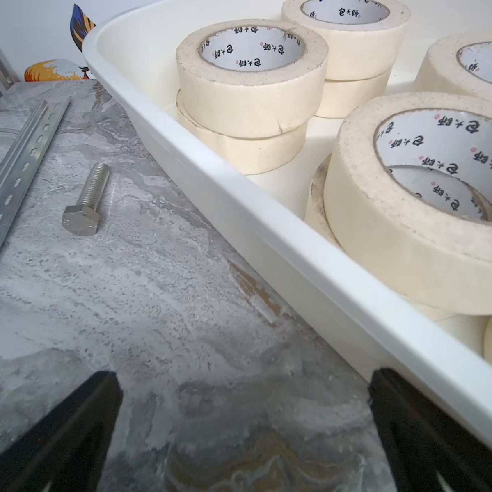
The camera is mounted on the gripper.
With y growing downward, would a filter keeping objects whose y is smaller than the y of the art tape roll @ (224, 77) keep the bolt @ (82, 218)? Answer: No.
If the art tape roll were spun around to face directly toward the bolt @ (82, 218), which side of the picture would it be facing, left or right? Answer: Left.
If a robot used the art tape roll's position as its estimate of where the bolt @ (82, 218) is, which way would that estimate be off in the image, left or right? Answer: Right.
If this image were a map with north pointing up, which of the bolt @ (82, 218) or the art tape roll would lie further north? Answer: The art tape roll.
